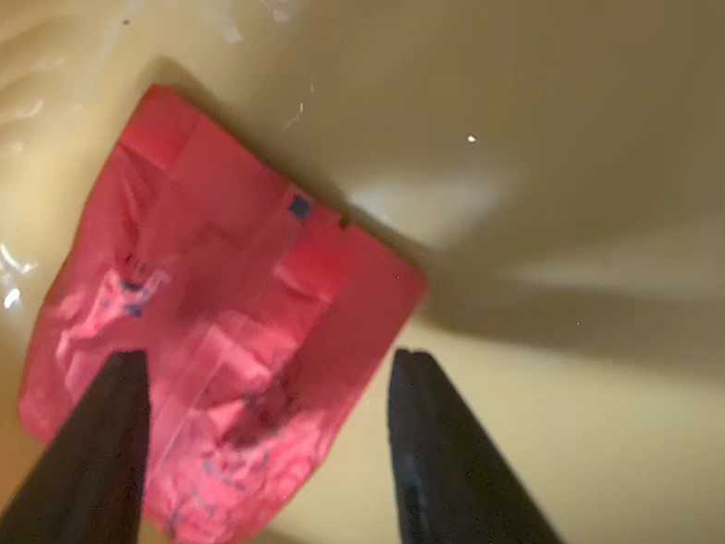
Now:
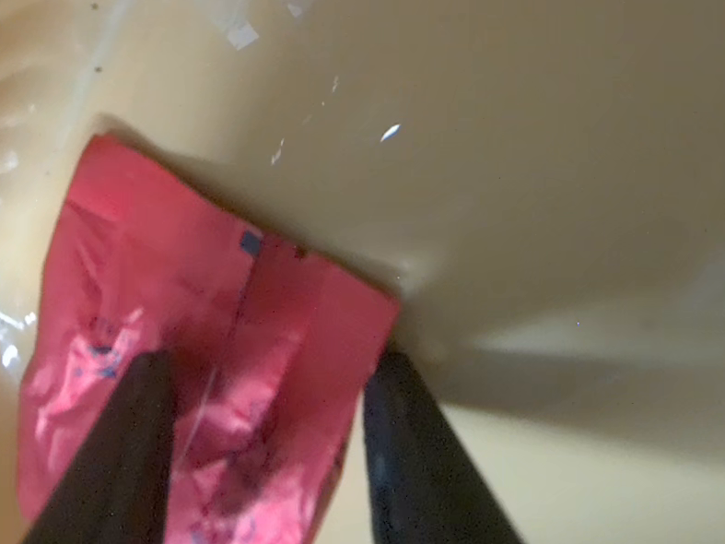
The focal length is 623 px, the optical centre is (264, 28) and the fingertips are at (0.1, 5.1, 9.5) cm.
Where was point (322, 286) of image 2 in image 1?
[357, 255]
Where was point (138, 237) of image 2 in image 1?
[184, 186]
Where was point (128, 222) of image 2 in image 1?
[176, 171]
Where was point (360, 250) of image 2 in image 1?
[389, 219]
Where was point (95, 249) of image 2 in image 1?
[140, 191]
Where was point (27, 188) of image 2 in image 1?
[46, 136]
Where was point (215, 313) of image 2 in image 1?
[251, 268]
